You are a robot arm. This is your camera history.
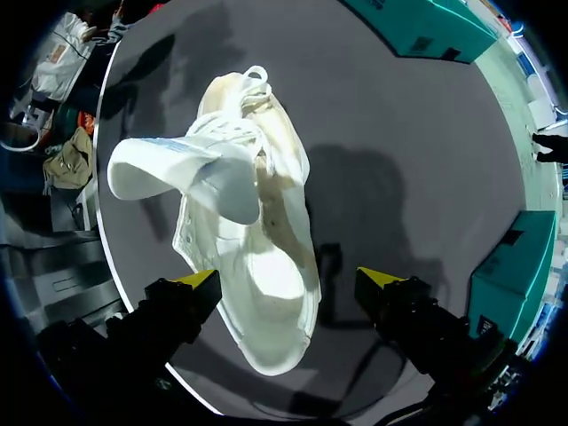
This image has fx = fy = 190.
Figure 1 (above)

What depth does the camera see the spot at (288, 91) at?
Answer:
21.3 cm from the camera.
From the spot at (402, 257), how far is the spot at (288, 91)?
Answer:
They're about 25.9 cm apart.
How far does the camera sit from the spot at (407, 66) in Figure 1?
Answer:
It's 20.1 cm away.
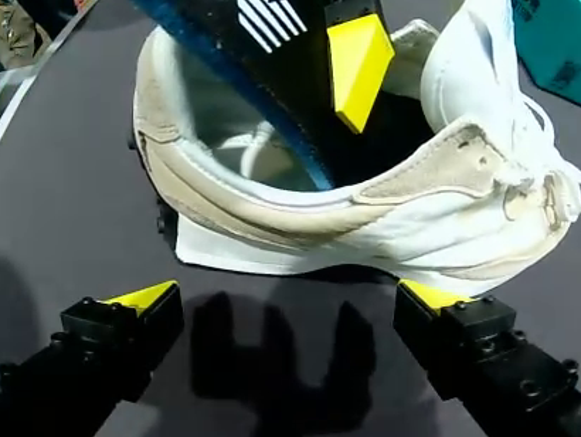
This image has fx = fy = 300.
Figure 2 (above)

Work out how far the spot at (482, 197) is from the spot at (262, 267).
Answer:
Best guess: 11.1 cm.
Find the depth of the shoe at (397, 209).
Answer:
9.2 cm, roughly.
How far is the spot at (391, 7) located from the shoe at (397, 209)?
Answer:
My estimate is 33.5 cm.
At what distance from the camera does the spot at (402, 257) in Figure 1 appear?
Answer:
Looks like 20.2 cm.
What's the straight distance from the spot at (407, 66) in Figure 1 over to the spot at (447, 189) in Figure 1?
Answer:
Around 21.2 cm, point to point.
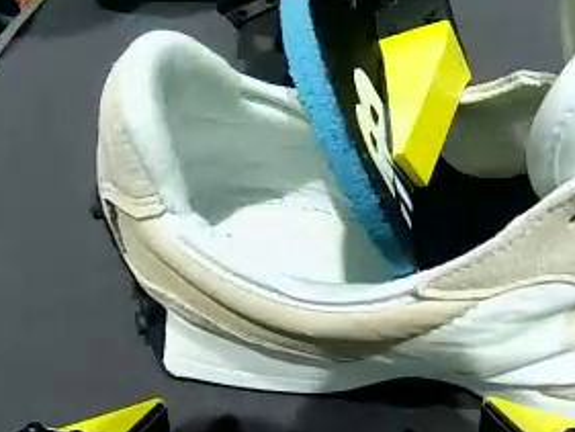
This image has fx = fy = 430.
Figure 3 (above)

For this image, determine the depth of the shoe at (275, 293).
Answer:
Roughly 9.7 cm from the viewpoint.
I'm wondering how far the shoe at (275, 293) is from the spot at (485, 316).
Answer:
I get 4.9 cm.
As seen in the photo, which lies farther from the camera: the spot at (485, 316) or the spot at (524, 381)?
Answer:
It's the spot at (524, 381).
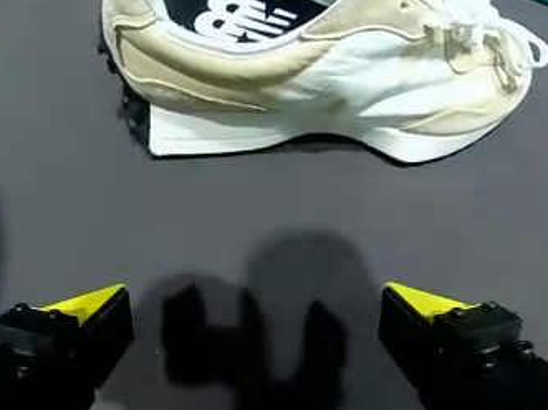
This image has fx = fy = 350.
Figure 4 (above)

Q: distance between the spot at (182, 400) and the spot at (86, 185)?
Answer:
About 13.9 cm apart.
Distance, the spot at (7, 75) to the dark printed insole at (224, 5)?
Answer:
~20.6 cm
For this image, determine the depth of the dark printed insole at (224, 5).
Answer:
Looks like 15.5 cm.
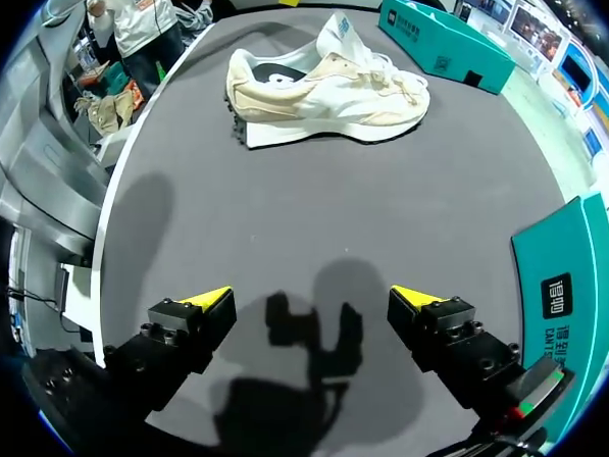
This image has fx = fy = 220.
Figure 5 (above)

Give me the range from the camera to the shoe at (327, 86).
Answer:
It's roughly 18.8 cm from the lens.
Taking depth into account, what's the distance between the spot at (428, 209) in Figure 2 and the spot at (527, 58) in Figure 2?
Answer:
About 38.5 cm.
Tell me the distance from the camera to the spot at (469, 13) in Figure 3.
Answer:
About 31.7 cm.
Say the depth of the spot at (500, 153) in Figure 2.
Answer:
The spot at (500, 153) in Figure 2 sits about 8.0 cm away.
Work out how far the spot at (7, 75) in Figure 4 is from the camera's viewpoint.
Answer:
The camera is 21.5 cm from the spot at (7, 75) in Figure 4.
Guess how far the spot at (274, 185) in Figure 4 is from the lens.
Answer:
It's roughly 20.4 cm from the lens.
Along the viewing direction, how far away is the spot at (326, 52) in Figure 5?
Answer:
About 16.6 cm.
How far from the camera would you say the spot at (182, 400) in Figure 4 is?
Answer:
16.6 cm, roughly.
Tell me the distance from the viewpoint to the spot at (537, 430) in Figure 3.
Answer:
Somewhere near 7.7 cm.
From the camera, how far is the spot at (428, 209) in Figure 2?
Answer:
9.3 cm.
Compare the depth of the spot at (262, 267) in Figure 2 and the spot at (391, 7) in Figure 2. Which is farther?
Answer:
The spot at (391, 7) in Figure 2 is the more distant one.
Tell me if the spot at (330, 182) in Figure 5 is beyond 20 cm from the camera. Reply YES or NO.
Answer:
YES.
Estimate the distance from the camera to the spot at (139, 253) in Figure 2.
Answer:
Estimated at 17.2 cm.
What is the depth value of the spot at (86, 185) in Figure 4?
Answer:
About 19.5 cm from the camera.
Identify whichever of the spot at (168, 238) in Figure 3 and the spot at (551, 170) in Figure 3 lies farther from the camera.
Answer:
It would be the spot at (168, 238) in Figure 3.
